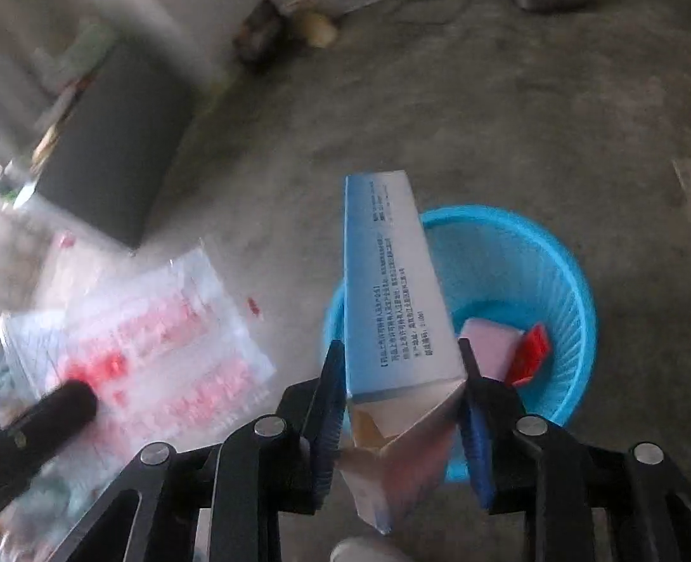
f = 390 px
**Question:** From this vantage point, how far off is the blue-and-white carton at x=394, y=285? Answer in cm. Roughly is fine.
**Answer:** 12 centimetres.

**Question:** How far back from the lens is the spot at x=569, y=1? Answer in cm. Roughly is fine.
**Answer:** 58 centimetres.

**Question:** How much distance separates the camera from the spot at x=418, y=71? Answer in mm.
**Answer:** 763 millimetres.

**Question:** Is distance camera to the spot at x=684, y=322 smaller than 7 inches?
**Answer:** No.

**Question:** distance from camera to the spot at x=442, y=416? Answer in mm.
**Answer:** 91 millimetres.

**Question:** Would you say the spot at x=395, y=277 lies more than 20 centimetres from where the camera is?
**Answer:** No.

